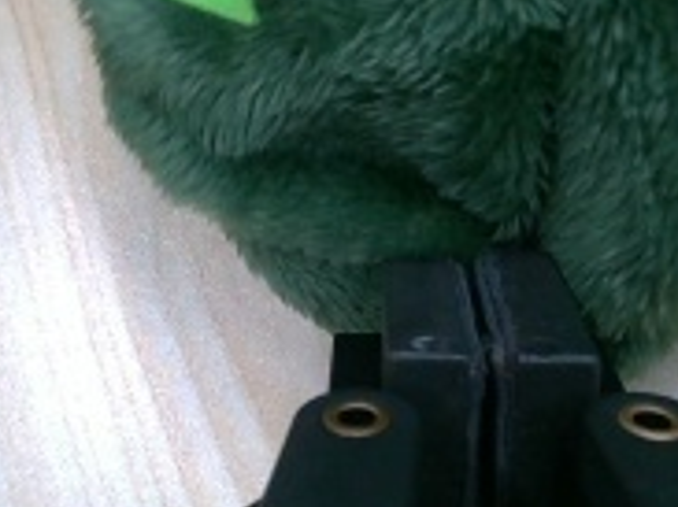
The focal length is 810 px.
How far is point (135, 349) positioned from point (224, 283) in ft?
0.054

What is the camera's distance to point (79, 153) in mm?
139

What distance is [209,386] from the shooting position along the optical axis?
12.0cm

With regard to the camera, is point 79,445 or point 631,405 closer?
point 631,405

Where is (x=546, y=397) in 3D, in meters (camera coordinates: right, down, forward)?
(0.019, 0.013, 0.073)

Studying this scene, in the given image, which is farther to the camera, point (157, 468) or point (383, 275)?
point (157, 468)

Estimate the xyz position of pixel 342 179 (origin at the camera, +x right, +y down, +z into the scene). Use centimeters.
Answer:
(0.1, -0.8, 8.2)

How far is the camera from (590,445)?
0.067m

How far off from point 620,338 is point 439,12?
0.040m

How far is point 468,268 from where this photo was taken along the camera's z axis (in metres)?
0.088

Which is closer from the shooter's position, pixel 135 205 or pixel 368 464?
pixel 368 464

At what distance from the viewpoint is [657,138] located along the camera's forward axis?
0.292 ft

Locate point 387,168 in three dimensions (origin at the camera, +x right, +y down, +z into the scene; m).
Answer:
(0.005, -0.009, 0.081)

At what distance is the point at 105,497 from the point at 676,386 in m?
0.081

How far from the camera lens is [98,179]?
0.136 m

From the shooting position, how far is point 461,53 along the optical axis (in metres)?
0.085

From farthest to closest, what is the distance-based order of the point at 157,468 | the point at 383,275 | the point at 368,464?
the point at 157,468 > the point at 383,275 > the point at 368,464

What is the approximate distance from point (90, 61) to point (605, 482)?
117 millimetres

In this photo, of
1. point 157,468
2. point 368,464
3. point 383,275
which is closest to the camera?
point 368,464

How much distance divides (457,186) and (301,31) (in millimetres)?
25

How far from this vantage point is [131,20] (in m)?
0.076

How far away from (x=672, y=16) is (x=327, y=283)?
0.047 meters

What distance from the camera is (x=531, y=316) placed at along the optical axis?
77 millimetres
